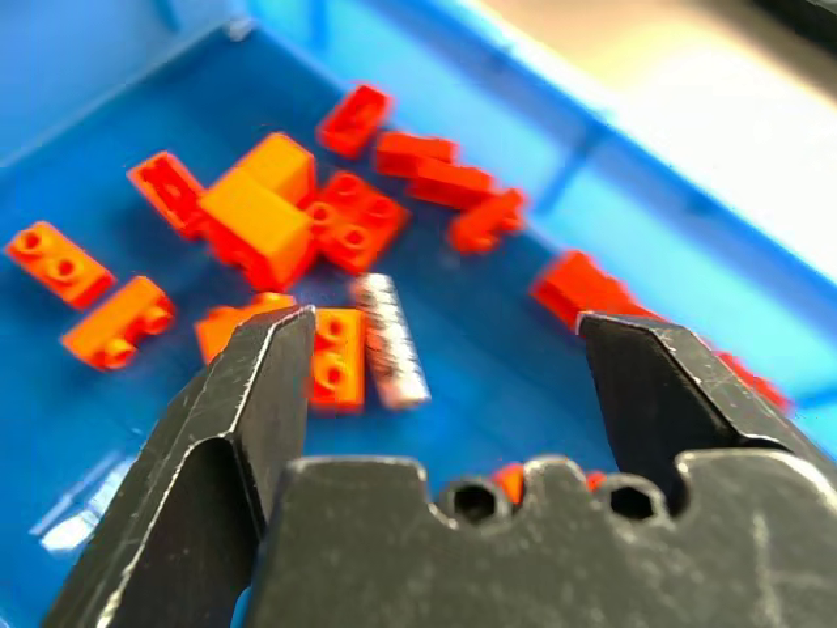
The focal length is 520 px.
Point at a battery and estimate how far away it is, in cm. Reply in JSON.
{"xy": [390, 349], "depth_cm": 16.9}
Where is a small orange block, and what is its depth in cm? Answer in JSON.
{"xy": [42, 251], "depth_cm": 16.6}
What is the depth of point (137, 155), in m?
0.200
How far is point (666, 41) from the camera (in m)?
0.281
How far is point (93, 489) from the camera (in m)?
0.154
